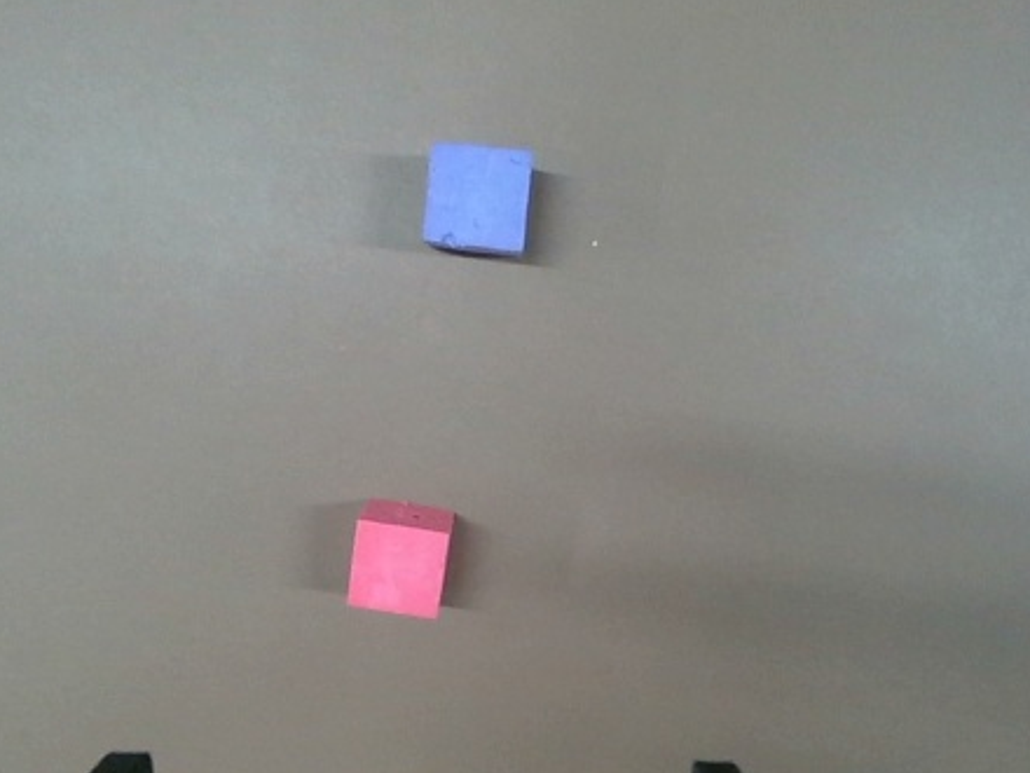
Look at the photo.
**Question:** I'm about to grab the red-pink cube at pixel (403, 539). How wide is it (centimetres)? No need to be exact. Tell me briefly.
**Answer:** The red-pink cube at pixel (403, 539) is roughly 6cm across.

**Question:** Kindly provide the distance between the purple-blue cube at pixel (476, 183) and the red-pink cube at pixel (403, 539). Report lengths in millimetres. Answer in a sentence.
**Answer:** The distance separating the purple-blue cube at pixel (476, 183) and the red-pink cube at pixel (403, 539) is roughly 225mm.

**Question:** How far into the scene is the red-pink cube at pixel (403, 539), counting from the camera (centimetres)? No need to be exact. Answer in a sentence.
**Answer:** Looking through the camera, the red-pink cube at pixel (403, 539) is about 59cm away.

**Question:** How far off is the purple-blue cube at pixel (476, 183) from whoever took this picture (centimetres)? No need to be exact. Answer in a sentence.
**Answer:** Relative to the camera, the purple-blue cube at pixel (476, 183) sits at a depth of 54cm.

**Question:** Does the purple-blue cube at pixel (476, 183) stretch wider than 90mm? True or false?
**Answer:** False

